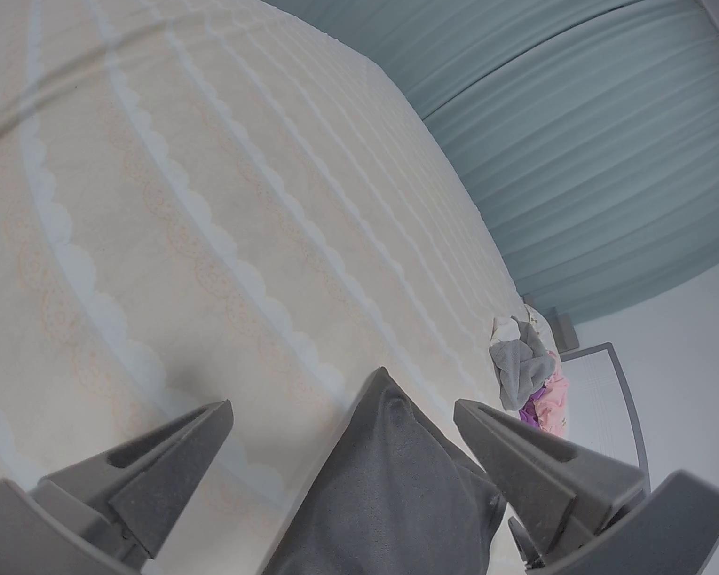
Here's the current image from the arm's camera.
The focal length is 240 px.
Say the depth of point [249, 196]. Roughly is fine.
16 cm.
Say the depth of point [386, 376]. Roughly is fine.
20 cm.
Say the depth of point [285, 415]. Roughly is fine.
13 cm.
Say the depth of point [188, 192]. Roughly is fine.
13 cm.
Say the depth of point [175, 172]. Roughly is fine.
12 cm.
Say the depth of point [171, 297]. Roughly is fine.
11 cm.
